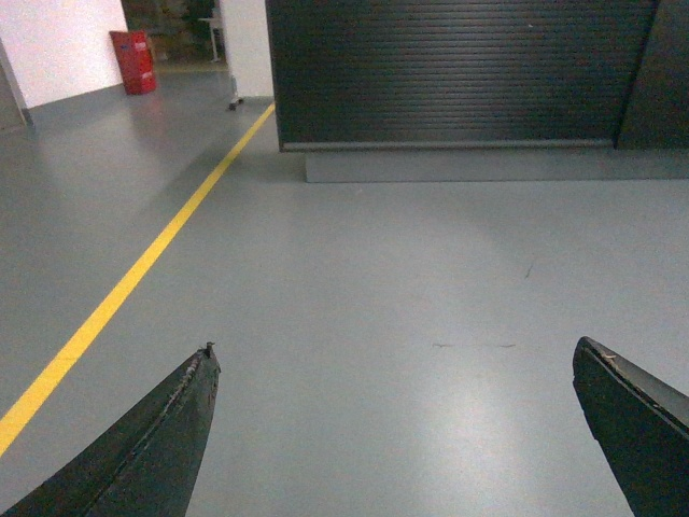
Q1. I need the actual distance from pixel 66,470 to pixel 160,476, not the on-screen one. Answer in cm. Tell me briefly.
A1. distance from pixel 66,470 to pixel 160,476 is roughly 1.5 cm

Q2. Of the two, pixel 463,91 and pixel 469,455, which is closest to the camera? Tell me briefly.
A2. Between pixel 463,91 and pixel 469,455, the lens is nearest to pixel 469,455.

Q3. What's the distance from my viewpoint to pixel 160,476 in cm? Tell me briefly.
A3. In camera coordinates, pixel 160,476 has a depth of 7.6 cm.

Q4. Looking at this photo, what's the depth of pixel 198,378 in cm? Tell me briefly.
A4. Pixel 198,378 lies at roughly 8.9 cm from the camera.

